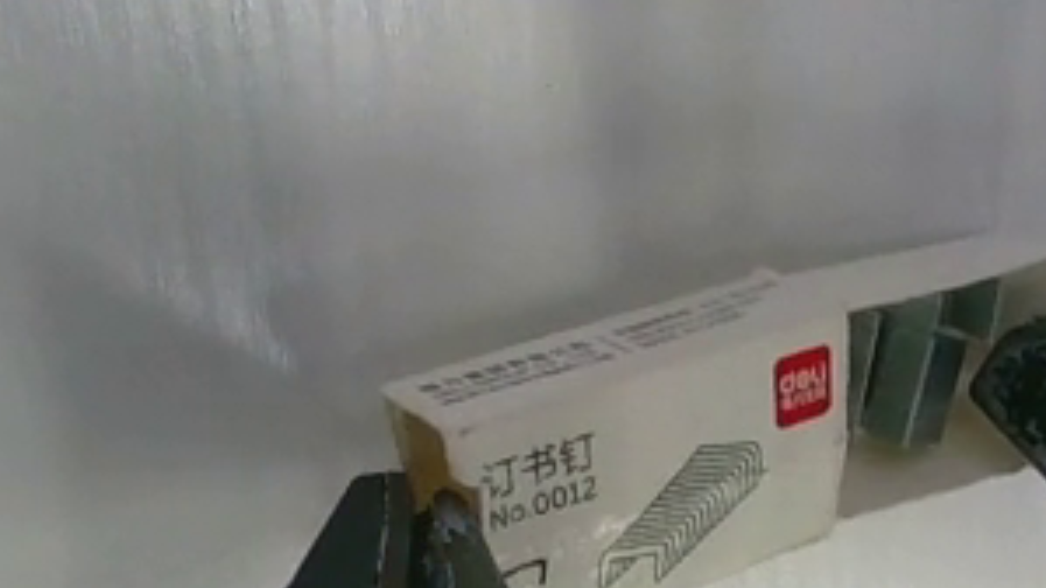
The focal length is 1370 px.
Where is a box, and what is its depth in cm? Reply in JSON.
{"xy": [645, 453], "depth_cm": 14.2}
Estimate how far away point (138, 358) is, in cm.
14.0
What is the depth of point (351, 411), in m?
0.153
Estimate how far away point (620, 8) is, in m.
0.153
